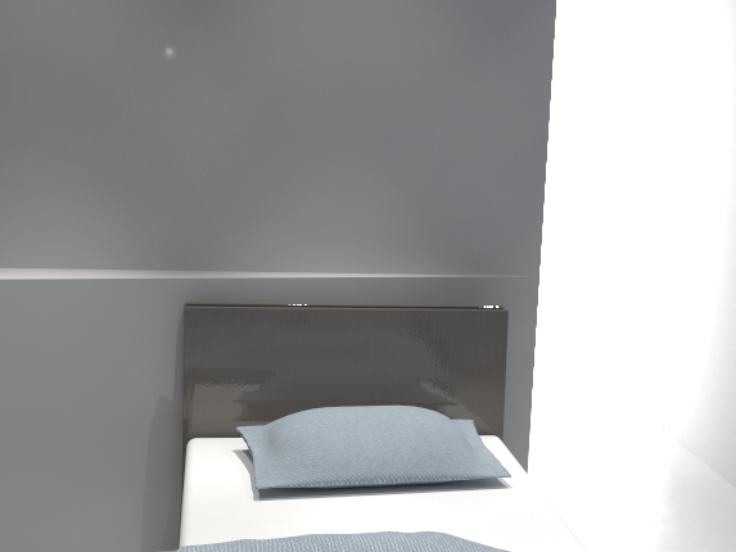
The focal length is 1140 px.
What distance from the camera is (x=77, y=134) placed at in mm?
3613

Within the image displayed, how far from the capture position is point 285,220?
375 centimetres

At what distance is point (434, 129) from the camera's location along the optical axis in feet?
12.3

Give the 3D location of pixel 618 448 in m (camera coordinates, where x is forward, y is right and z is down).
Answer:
(4.95, 1.09, 0.75)

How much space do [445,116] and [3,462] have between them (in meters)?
1.78

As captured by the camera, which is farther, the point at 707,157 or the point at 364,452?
the point at 707,157

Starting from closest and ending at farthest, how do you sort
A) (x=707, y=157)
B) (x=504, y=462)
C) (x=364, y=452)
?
(x=364, y=452)
(x=504, y=462)
(x=707, y=157)

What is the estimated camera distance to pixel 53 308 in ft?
11.5

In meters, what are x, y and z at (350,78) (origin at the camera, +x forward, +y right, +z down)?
(3.69, -0.06, -0.64)

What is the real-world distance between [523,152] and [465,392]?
2.72 feet

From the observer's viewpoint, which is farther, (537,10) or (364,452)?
(537,10)

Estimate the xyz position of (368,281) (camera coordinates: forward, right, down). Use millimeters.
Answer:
(3746, 1, 19)

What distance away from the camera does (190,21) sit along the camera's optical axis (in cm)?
360

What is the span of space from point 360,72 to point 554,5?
68 cm

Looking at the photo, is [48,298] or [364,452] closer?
[364,452]

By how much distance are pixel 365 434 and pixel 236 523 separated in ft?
1.60

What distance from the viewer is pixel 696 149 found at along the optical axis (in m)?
4.90

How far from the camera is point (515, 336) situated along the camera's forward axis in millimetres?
3912

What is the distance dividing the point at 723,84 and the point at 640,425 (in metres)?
1.64

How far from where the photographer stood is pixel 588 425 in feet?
17.3

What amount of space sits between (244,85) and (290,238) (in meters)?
0.52

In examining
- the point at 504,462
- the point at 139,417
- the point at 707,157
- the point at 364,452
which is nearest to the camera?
the point at 364,452

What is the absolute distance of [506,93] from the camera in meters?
3.77
